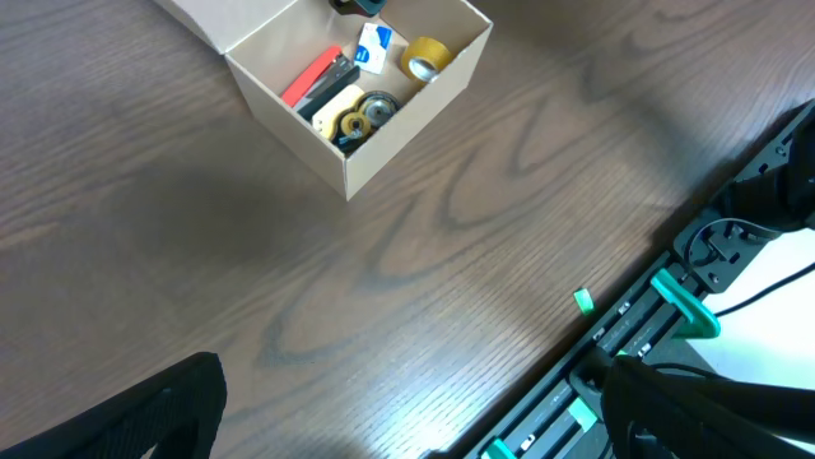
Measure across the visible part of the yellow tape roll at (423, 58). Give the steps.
True size ≈ 4.7 cm
Edges: (407, 75), (439, 42)
Size in the image = sqrt((439 - 407)^2 + (75 - 42)^2) = 46 px
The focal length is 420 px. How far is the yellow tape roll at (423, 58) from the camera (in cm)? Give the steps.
Depth = focal length * true size / size in the image = 420 * 4.7 / 46 = 42.9 cm
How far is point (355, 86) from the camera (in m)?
0.436
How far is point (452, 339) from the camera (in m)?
0.391
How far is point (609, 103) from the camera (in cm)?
48.3
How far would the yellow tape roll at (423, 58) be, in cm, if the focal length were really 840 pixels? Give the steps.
Depth = focal length * true size / size in the image = 840 * 4.7 / 46 = 85.8 cm
